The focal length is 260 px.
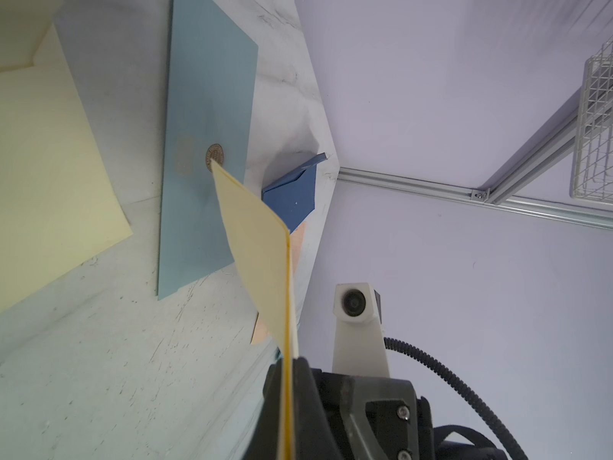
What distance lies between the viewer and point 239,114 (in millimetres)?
256

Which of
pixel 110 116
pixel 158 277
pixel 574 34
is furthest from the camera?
pixel 574 34

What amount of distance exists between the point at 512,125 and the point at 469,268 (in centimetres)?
34.7

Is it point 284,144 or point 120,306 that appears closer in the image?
point 120,306

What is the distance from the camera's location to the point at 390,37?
0.348m

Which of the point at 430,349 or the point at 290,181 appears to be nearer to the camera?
the point at 290,181

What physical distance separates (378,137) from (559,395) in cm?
64.7

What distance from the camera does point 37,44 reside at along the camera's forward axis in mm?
108

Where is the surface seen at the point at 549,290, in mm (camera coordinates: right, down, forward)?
(559, 130, 625)

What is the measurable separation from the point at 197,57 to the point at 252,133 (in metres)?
0.102

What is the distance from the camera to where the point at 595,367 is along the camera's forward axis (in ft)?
1.903

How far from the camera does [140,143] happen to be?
0.541 feet

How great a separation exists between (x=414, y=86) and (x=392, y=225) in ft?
1.253

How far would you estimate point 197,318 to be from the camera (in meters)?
0.267

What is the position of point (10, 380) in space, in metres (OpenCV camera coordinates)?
(-0.154, 0.073, 0.127)

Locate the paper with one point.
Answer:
[254,239]

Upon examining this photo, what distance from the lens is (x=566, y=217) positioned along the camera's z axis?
24.93 inches

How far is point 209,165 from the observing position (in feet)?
0.752
